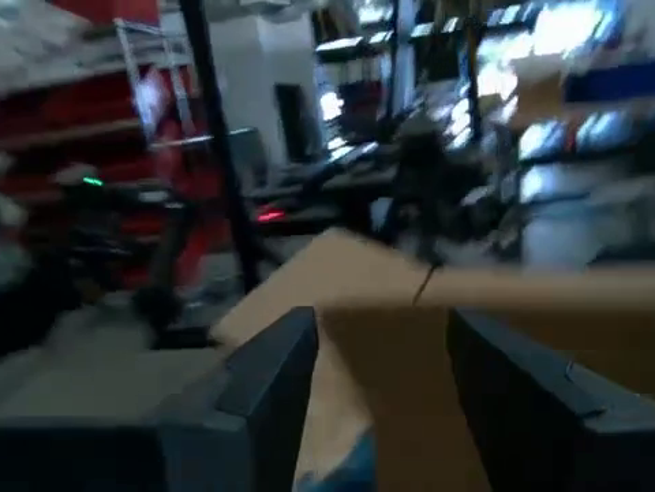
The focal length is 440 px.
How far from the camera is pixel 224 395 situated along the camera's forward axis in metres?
0.062

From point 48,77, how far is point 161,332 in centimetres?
185.3

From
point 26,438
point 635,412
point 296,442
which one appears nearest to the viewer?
point 26,438

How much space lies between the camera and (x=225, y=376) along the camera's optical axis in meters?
0.068

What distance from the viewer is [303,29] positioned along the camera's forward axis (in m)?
2.547

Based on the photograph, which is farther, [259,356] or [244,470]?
[259,356]

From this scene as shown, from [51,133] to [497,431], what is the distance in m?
2.665

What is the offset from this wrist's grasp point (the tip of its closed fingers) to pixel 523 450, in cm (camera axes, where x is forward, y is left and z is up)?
(-4.0, -1.8, -1.3)

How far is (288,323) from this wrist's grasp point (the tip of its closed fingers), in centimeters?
2.7

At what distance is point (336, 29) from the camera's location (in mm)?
2563

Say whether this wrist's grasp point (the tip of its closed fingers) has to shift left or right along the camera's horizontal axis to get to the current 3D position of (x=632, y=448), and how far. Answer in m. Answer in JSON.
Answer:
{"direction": "right", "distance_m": 0.021}

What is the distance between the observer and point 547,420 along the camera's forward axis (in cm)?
6.2

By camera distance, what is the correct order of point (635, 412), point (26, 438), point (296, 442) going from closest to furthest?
point (26, 438), point (635, 412), point (296, 442)

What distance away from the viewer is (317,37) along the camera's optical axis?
100.96 inches

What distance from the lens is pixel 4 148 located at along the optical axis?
7.325 ft

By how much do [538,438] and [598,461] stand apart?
1.3 cm

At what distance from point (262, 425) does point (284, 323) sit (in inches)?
1.26

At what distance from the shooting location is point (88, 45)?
219.0cm

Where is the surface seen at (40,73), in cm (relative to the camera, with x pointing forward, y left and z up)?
(218.2, 141.0, 84.7)

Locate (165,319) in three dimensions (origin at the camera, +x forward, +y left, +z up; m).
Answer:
(1.010, 0.367, -0.166)

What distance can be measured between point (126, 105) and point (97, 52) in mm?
276

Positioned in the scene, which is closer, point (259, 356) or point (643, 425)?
point (643, 425)

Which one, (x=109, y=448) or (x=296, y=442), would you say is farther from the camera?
(x=296, y=442)

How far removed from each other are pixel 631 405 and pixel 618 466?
0.043 ft

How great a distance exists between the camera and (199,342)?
102.9 cm

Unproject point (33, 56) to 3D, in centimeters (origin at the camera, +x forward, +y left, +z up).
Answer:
(216.2, 142.9, 91.8)
